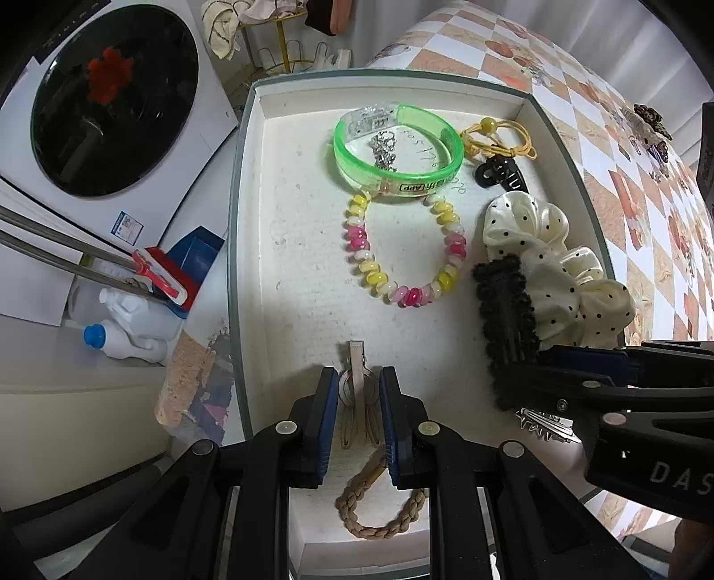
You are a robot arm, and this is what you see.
Input: Which is at less depth: the white box at (286,250) or the yellow elastic at (500,138)?
Output: white box
Input: Which is at less depth: point (157,166) or point (286,176)?
Output: point (286,176)
Input: Which is at less depth: point (427,159) or point (168,151)?
Output: point (427,159)
Input: Which is at less depth: point (316,199) or point (157,264)?
Output: point (316,199)
Input: depth from camera for point (262,157)
(Unit: cm)
Output: 15.0
